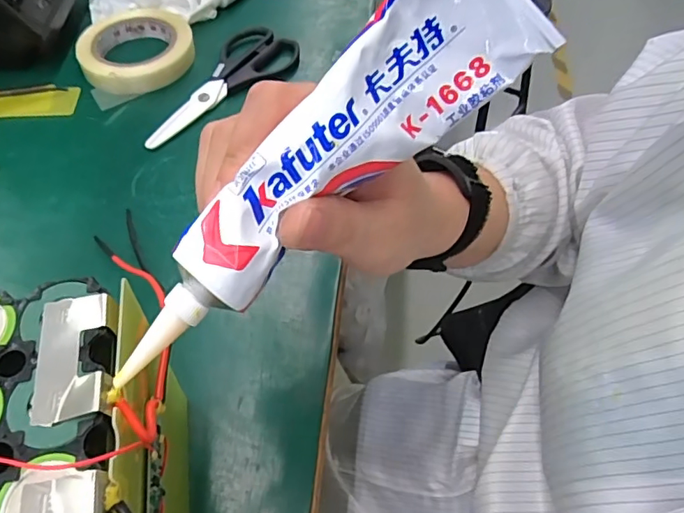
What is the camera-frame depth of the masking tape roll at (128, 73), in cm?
51.8
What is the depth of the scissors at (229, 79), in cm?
49.8
